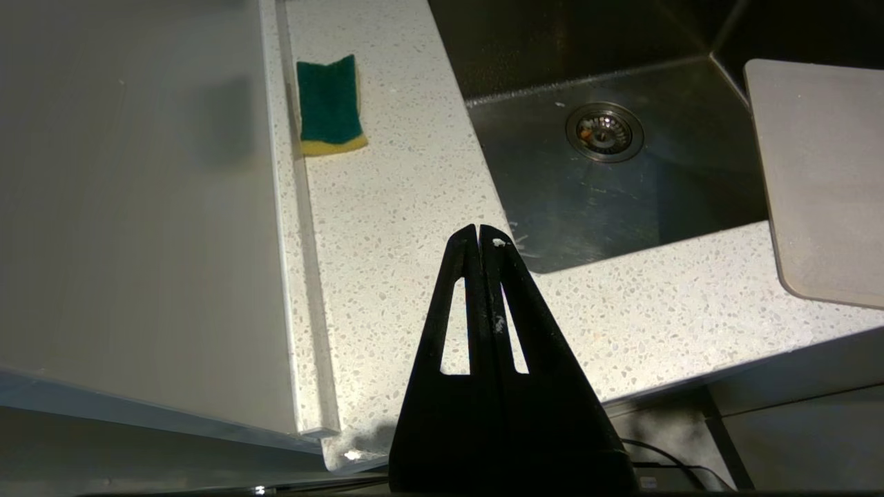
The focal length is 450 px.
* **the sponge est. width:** 5 centimetres
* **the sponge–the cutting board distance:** 44 centimetres
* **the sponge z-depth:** 40 centimetres
